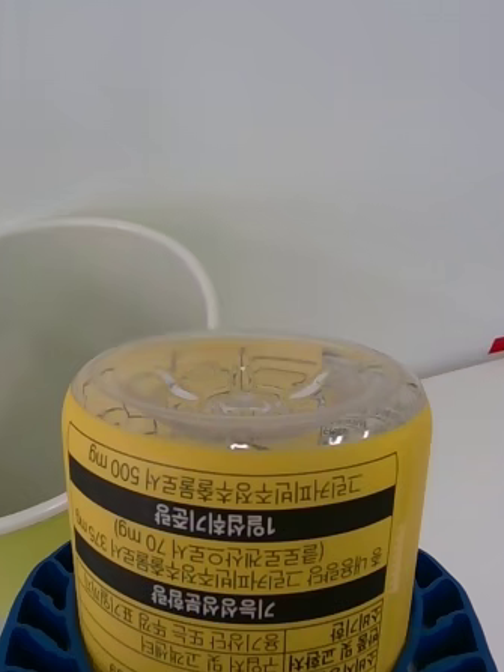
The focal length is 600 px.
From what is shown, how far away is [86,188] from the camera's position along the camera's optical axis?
0.35 metres

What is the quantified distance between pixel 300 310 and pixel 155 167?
0.538 ft

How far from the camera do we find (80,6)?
0.936 ft

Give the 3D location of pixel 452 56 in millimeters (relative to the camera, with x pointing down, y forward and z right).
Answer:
(-161, 355, 115)

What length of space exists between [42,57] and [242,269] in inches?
7.25

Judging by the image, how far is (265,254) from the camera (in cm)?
41.6

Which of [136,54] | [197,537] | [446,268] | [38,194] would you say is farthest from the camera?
[446,268]

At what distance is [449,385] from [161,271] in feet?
1.03

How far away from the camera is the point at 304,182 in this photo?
1.263ft

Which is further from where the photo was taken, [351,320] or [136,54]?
[351,320]

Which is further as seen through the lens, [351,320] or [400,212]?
[351,320]

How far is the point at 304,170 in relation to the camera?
1.243 feet

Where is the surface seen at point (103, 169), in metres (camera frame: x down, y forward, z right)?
(-0.097, 0.342, -0.086)

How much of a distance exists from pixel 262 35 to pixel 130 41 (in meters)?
0.07

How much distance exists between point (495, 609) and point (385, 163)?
0.983 feet

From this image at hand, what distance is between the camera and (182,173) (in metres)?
0.36

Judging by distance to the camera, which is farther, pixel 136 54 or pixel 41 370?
pixel 41 370

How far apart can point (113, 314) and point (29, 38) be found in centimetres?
15.7

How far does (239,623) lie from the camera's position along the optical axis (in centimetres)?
8.5

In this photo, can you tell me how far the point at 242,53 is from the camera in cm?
32.1

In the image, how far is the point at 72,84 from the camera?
1.009 feet

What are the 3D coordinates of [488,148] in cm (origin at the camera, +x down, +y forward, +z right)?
(-12.3, 40.5, 15.4)

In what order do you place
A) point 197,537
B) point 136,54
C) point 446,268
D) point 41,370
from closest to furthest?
1. point 197,537
2. point 136,54
3. point 41,370
4. point 446,268
